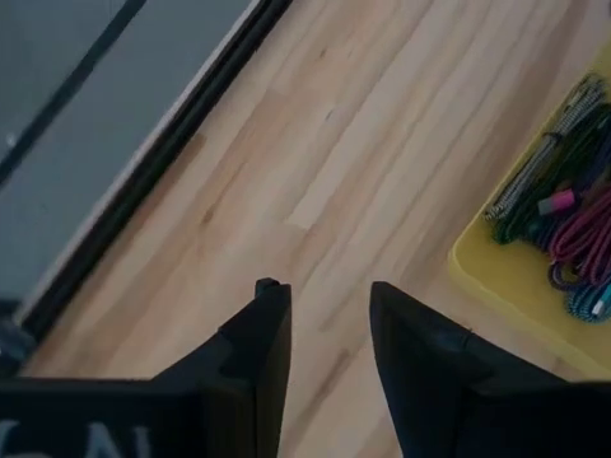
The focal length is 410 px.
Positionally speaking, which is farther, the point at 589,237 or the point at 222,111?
the point at 222,111

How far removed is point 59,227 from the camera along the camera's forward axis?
133.0 centimetres

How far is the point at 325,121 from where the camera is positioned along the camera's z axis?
40.8 cm

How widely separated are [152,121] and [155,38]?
0.325m

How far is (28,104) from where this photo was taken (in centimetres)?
145.2

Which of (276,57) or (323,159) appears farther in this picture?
(276,57)

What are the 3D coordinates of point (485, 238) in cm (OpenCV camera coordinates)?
(15.7, 0.8, 36.2)

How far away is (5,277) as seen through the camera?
4.302ft

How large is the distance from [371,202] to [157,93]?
124.4 centimetres

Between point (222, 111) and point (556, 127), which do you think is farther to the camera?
point (222, 111)

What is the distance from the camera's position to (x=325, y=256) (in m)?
0.377

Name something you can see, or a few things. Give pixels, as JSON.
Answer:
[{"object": "bundled USB-C cables", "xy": [602, 202]}]

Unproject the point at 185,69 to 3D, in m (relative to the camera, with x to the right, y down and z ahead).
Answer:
(-0.414, -0.549, 1.410)

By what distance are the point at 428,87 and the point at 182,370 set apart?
0.404 m

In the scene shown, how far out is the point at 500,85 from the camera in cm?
39.7

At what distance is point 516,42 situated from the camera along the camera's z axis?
1.332 ft

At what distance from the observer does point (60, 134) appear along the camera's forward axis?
1409mm

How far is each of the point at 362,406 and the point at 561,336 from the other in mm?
174
